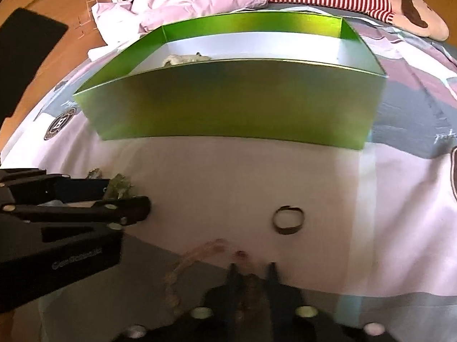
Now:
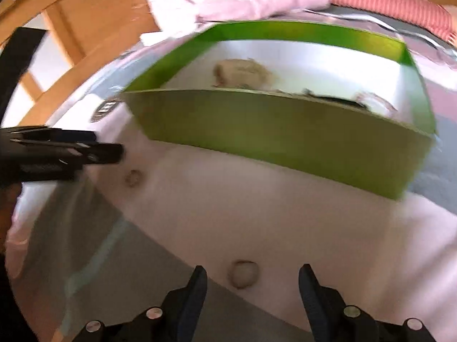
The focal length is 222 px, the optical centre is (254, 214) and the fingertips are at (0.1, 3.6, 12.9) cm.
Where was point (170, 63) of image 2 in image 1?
[120, 63]
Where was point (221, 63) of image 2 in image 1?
[171, 59]
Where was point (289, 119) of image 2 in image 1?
[245, 83]
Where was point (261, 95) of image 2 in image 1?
[216, 63]
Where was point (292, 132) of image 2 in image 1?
[249, 97]
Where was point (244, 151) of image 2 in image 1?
[204, 130]
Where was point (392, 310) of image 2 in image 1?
[384, 248]
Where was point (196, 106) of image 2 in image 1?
[153, 89]
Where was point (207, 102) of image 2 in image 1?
[164, 82]
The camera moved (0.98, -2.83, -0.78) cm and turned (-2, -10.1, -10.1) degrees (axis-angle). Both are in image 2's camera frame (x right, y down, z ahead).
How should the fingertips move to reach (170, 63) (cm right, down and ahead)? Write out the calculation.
Match in image 1: (120, 63)
Lens distortion: too large to triangulate
Depth ≈ 21.4 cm
Right of the camera ≈ -10.5 cm
Down from the camera ≈ -18.8 cm
From the fingertips = (right, down, depth) − fingertips = (-10.5, -18.8, 21.4) − (0.1, 3.6, 12.9) = (-10.6, -22.4, 8.5) cm
Would the fingertips close on that exact spot? no
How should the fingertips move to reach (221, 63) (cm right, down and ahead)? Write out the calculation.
Match in image 1: (171, 59)
Lens distortion: too large to triangulate
Depth ≈ 21.9 cm
Right of the camera ≈ -3.9 cm
Down from the camera ≈ -18.1 cm
From the fingertips = (right, down, depth) − fingertips = (-3.9, -18.1, 21.9) − (0.1, 3.6, 12.9) = (-4.0, -21.7, 9.0) cm
Would the fingertips close on that exact spot? no
